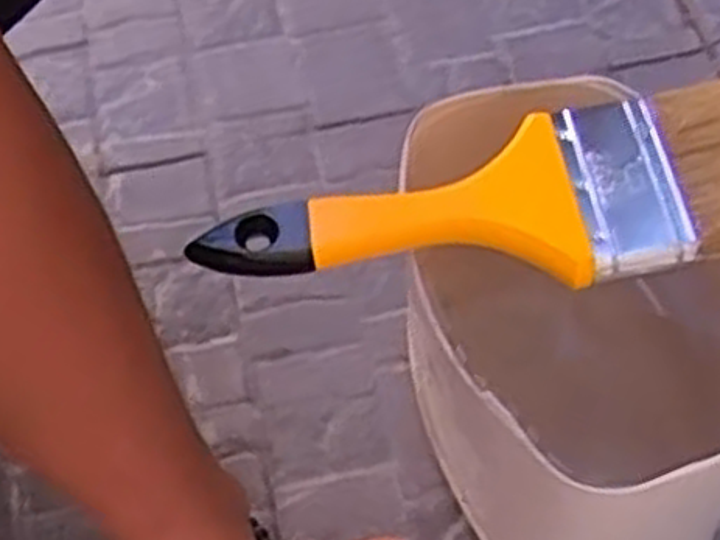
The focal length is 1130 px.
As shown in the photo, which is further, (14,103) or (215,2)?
(215,2)

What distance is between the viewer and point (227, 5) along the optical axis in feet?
2.412

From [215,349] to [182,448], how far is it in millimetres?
198

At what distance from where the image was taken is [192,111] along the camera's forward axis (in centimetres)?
68.6

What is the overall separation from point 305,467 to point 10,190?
11.03 inches

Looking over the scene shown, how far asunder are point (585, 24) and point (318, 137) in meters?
0.189

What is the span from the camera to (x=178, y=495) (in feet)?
1.300

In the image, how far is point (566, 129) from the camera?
42.0 centimetres

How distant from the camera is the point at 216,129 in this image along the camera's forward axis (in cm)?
67.7

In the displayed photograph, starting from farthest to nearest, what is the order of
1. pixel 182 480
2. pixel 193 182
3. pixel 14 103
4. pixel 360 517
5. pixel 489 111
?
pixel 193 182 > pixel 360 517 > pixel 489 111 > pixel 182 480 > pixel 14 103

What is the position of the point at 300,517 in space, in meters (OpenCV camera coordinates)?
(-0.028, 0.119, 0.542)

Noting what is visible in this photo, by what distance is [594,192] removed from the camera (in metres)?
0.410

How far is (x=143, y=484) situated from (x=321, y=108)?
1.117ft

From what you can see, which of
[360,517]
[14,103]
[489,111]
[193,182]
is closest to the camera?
[14,103]

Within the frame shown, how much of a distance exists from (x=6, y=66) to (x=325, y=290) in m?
0.315

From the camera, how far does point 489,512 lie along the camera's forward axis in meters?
0.475

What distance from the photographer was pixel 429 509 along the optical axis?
0.541 metres

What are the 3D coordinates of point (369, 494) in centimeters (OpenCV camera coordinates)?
(0.4, 10.9, 54.8)

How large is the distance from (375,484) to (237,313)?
12.2 cm

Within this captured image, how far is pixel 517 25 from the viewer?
699 mm

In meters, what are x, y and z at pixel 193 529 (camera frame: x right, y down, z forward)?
(-0.059, 0.092, 0.400)

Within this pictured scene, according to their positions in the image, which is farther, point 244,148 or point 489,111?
point 244,148

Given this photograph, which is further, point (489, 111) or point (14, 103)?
point (489, 111)
